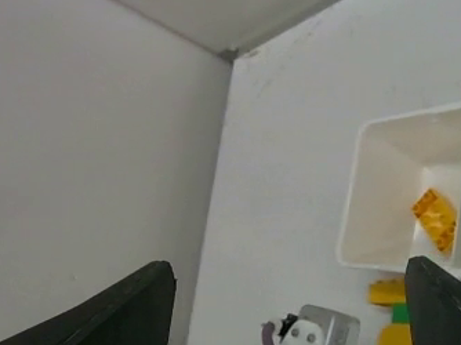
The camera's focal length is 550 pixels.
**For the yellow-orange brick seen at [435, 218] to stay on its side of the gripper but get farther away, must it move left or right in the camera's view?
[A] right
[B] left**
A

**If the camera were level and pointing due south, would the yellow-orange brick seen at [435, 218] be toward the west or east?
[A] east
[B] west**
B

